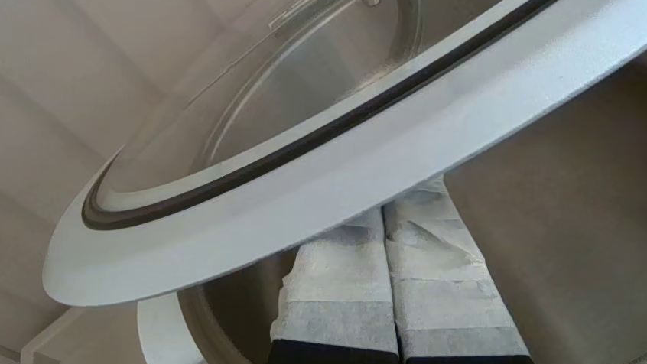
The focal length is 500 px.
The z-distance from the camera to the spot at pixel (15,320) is 49.3 cm.
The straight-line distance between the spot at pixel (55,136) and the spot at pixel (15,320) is 20.7 cm.
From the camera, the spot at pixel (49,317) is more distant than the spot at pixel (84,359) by 7.1 cm.
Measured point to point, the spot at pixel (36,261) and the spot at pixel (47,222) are 4.5 cm apart.
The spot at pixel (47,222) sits 44.7 cm from the camera.
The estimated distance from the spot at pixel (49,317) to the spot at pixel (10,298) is 4.8 cm.
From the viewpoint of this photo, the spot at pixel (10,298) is 47.8 cm away.
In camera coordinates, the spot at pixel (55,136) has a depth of 40.9 cm.
